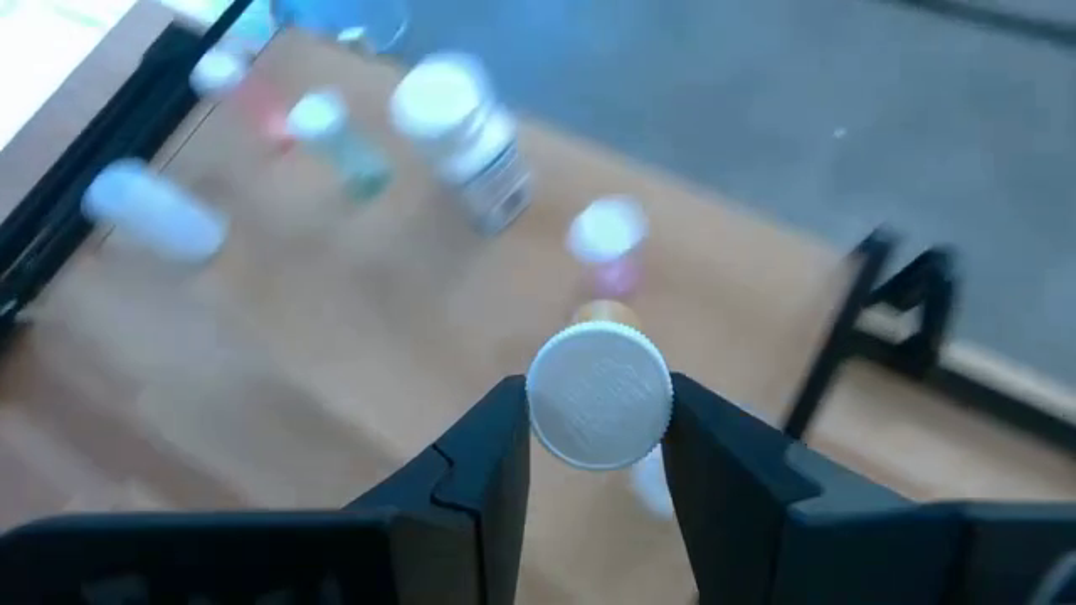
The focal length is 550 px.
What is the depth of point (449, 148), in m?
0.240
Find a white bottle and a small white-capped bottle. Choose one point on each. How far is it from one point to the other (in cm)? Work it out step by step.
White bottle: pixel (131, 200), depth ≈ 27.2 cm
Small white-capped bottle: pixel (320, 118), depth ≈ 26.9 cm
Offset in the image plane ≈ 10.5 cm
Depth offset = 27.2 - 26.9 = 0.3 cm
Straight-line distance = sqrt(offset in the image plane^2 + depth offset^2) = sqrt(10.5^2 + 0.3^2) = 10.5 cm
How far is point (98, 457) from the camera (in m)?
0.460
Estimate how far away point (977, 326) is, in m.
1.161
